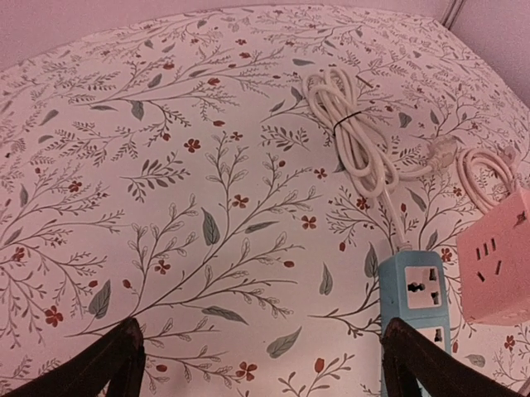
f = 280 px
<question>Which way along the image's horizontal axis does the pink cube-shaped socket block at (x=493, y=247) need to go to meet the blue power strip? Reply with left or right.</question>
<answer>Left</answer>
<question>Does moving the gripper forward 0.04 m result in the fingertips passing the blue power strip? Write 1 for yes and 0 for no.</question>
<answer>0</answer>
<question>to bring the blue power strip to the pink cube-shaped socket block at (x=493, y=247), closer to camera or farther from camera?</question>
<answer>Closer</answer>
